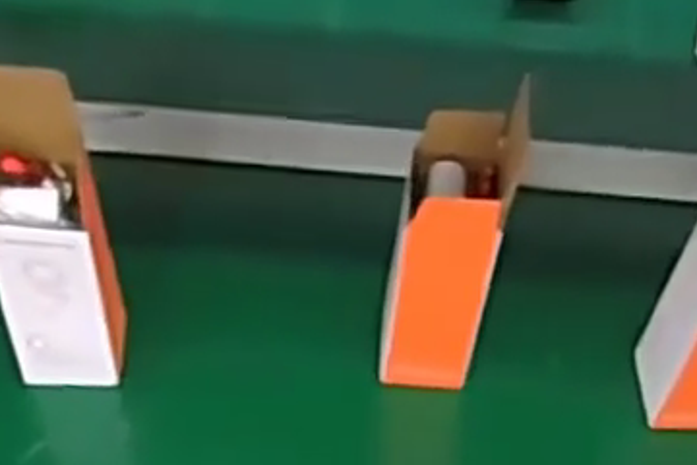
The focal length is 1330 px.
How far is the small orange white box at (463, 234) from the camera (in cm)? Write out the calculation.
Edges: (525, 77), (447, 391)
Actual size ≈ 20.4 cm
Size in the image = √((525 - 447)² + (391 - 77)²) = 324 px
Distance = focal length × actual size / size in the image = 1330 × 20.4 / 324 = 83.7 cm
